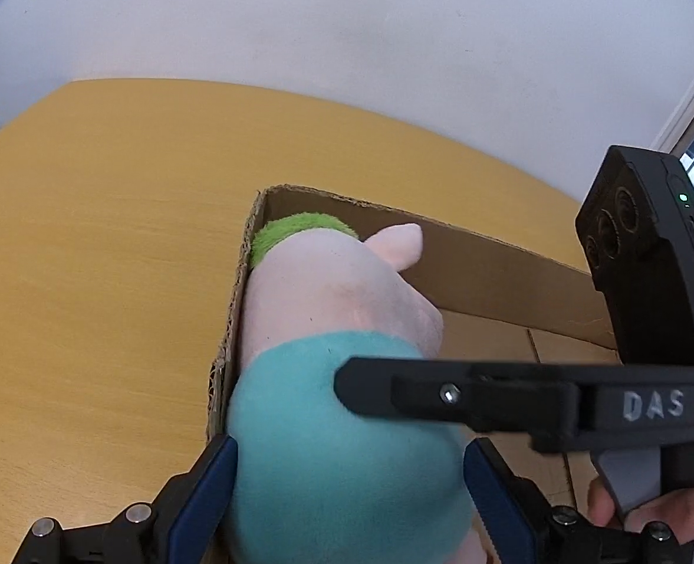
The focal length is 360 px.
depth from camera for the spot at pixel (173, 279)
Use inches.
Approximately 10.5 in
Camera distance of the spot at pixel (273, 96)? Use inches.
Approximately 23.9 in
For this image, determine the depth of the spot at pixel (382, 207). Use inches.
Approximately 10.7 in
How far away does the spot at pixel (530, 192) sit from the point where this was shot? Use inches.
Approximately 27.3 in
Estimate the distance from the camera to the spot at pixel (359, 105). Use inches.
Approximately 26.8 in
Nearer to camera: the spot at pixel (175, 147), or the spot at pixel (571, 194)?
The spot at pixel (175, 147)
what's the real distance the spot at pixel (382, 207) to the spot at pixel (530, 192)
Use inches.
Approximately 22.6 in
